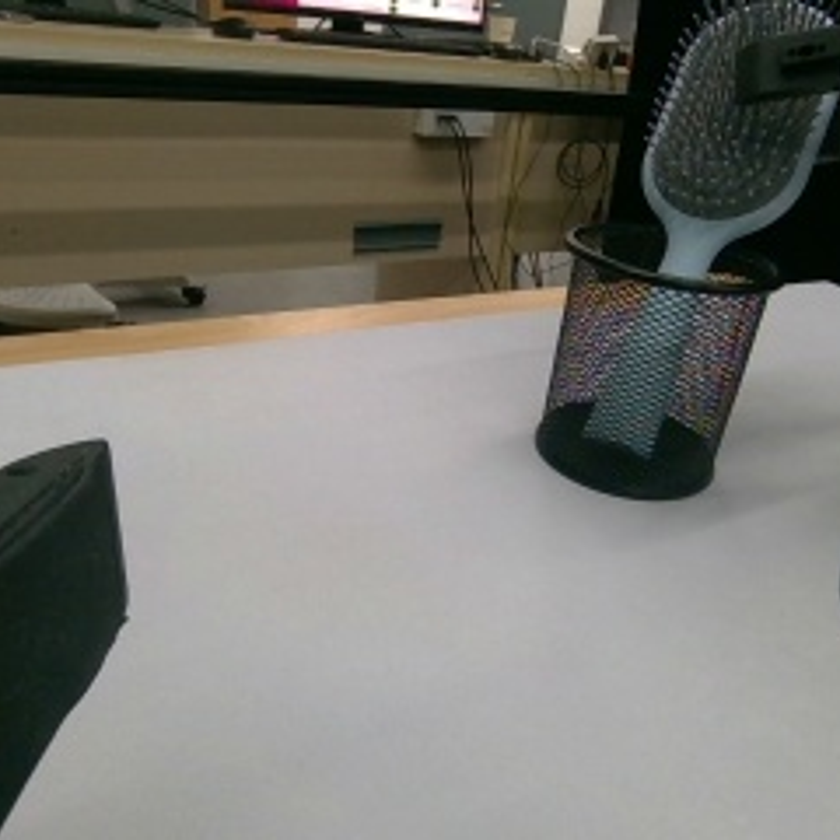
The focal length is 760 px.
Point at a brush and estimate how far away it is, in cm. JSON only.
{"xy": [729, 155], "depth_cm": 32.1}
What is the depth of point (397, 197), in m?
1.591
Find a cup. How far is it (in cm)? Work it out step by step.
Pixel: (656, 334)
Endpoints: (561, 339), (736, 388)
Span in the image = √((736 − 561)² + (388 − 339)²) = 182 px
True span ≈ 7.4 cm
Distance from the camera = focal length × true span ÷ span in the image = 760 × 7.4 ÷ 182 = 30.9 cm
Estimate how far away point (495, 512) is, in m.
0.306
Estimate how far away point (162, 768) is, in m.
0.191
